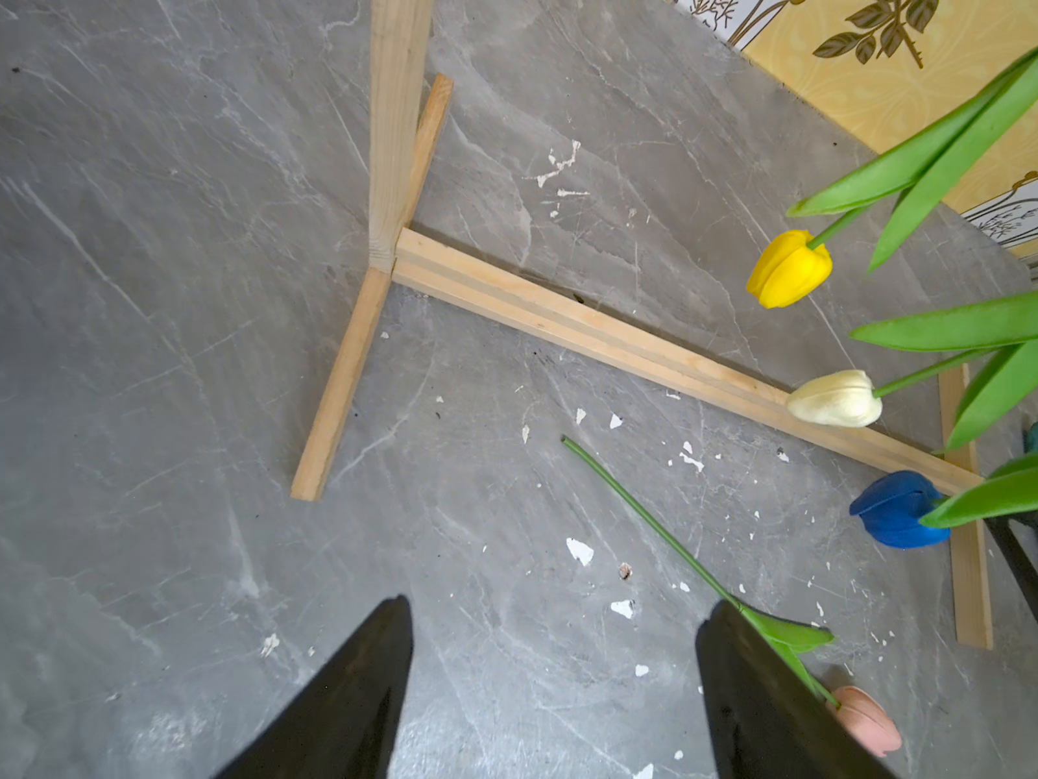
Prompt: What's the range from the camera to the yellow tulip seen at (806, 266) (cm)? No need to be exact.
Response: The yellow tulip seen at (806, 266) sits about 27cm away.

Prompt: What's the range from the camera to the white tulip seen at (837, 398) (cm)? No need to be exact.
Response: The white tulip seen at (837, 398) sits about 28cm away.

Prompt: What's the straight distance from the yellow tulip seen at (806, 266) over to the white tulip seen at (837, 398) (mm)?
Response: It comes to 82mm.

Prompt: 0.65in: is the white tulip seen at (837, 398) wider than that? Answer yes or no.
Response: yes

